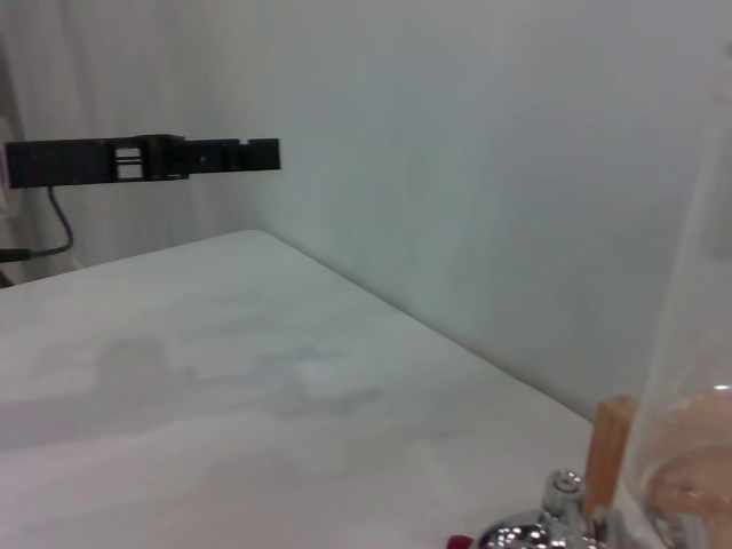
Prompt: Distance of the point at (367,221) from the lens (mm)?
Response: It's about 686 mm away.

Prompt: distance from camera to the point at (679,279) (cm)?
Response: That's 45.4 cm.

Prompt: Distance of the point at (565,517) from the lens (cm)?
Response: I'd estimate 24.5 cm.

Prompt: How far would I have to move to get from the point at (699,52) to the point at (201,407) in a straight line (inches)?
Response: Somewhere around 16.6 in.

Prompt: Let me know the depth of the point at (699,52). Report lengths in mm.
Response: The point at (699,52) sits about 393 mm away.

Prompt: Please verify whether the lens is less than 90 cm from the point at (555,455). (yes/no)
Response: Yes.

